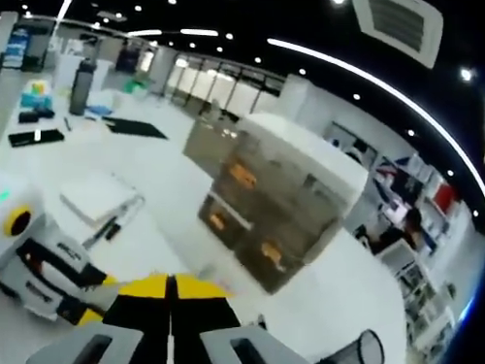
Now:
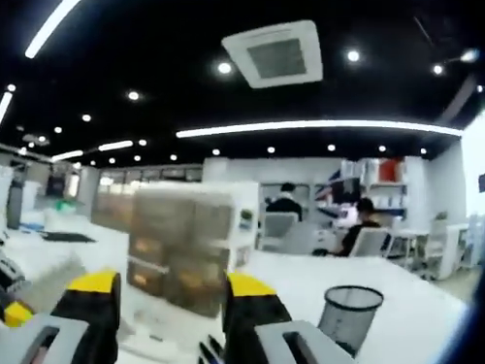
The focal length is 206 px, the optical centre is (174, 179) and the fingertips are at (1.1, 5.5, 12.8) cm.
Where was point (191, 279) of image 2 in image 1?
[274, 251]
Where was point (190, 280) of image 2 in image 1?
[272, 251]
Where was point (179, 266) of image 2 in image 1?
[266, 230]
